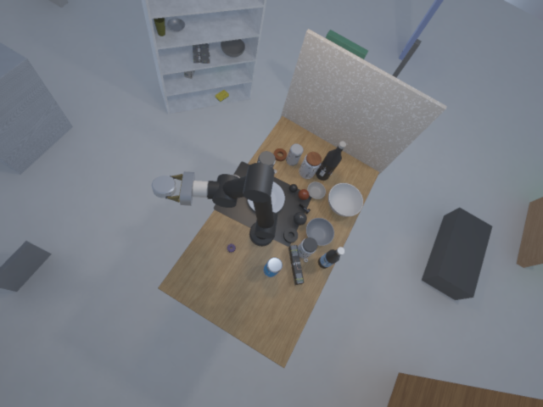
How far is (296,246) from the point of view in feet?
4.98

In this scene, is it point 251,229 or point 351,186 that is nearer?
point 251,229

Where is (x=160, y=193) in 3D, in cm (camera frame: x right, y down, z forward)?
(-39.7, -3.5, 116.3)

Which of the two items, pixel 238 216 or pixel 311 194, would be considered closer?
pixel 238 216

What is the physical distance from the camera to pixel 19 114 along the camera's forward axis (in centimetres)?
204.8

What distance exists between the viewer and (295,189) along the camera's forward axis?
163.7 cm

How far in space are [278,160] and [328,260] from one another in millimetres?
603

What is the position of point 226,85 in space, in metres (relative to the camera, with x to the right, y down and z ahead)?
(-0.366, -0.955, 2.616)

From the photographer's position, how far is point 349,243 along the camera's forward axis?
99.49 inches

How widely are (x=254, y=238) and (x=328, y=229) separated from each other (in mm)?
374

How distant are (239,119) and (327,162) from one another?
56.53 inches

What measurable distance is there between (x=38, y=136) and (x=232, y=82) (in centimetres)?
145.1

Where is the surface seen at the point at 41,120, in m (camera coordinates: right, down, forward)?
(-1.573, -0.567, 2.223)

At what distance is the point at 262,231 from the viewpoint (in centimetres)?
135.9

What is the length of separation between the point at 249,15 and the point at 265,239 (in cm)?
172.5

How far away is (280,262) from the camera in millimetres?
1397

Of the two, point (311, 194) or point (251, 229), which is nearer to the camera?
point (251, 229)

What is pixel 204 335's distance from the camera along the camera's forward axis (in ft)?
6.94

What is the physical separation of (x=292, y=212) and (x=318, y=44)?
30.22 inches

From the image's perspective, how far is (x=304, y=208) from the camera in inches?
63.88

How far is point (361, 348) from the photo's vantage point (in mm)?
2245
